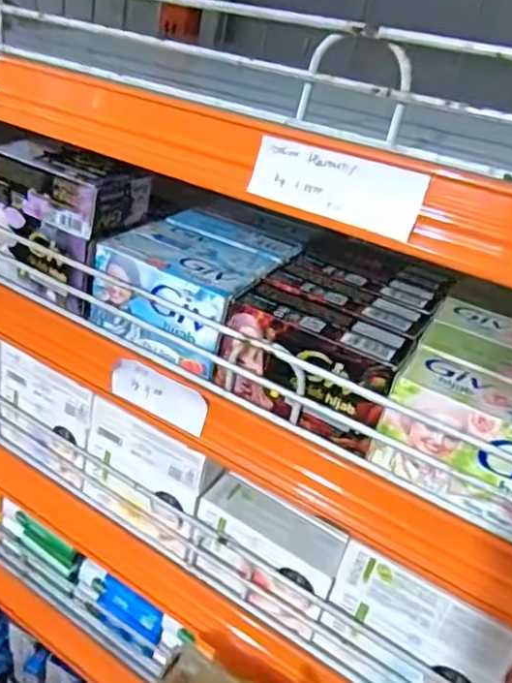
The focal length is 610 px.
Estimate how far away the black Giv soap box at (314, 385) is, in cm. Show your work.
Endpoints: (223, 336), (381, 414)
Physical span ≈ 9.5 cm
Span in pixels = √((381 - 223)² + (414 - 336)²) = 176 px
Distance = focal length × physical span / span in pixels = 610 × 9.5 / 176 = 32.9 cm
